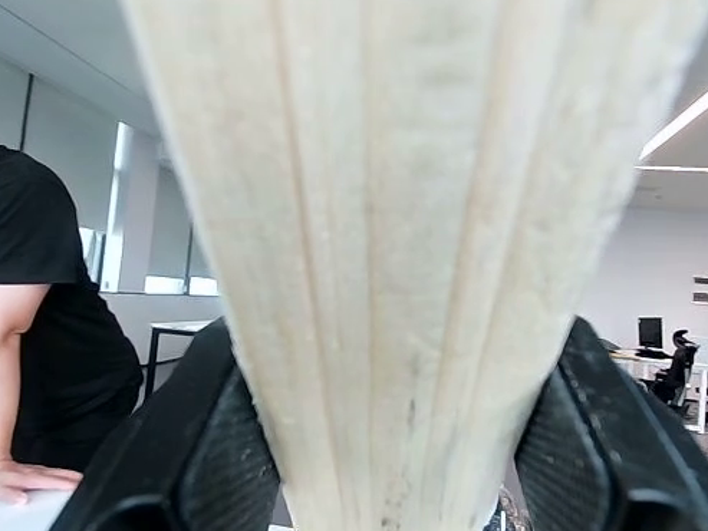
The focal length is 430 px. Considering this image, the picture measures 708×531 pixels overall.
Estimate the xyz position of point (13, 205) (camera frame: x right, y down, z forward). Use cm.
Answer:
(-62.0, -10.8, 84.6)

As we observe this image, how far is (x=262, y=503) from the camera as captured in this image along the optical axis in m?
0.068

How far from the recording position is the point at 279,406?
0.210 feet

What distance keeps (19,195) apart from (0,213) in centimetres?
4.3

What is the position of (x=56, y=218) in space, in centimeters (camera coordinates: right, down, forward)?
(-57.5, -9.0, 89.4)

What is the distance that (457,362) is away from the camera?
57mm

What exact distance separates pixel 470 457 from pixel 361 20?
0.062 metres

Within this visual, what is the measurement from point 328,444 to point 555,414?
34 mm

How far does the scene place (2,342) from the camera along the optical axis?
829mm

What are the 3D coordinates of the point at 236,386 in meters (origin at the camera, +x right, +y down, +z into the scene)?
(-0.016, 0.017, 0.061)

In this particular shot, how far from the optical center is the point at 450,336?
0.181 ft

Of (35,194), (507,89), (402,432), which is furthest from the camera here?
(35,194)

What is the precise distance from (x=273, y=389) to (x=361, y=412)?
13 millimetres

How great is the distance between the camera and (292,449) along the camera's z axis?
0.229 ft

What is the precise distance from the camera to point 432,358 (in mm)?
57

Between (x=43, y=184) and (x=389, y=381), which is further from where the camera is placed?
(x=43, y=184)

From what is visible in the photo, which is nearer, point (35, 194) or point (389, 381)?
point (389, 381)

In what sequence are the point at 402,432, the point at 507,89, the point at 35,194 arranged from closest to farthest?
the point at 507,89 < the point at 402,432 < the point at 35,194

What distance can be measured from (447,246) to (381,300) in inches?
0.42

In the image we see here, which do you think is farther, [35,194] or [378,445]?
[35,194]

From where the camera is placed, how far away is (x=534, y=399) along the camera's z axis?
63 mm

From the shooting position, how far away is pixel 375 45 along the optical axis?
0.042m
